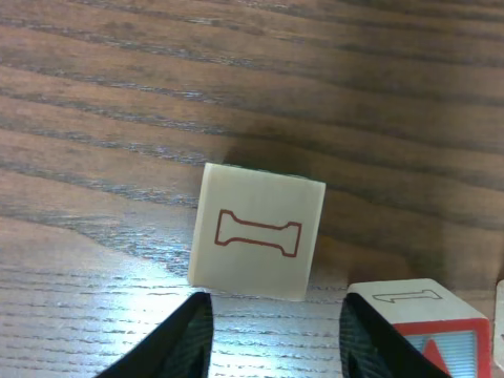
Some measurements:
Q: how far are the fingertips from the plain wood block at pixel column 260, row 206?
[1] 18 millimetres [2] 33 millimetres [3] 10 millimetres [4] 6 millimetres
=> [2]
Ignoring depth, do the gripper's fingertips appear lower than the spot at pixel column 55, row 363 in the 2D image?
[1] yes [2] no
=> [2]
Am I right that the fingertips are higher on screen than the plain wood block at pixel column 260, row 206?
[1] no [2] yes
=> [1]
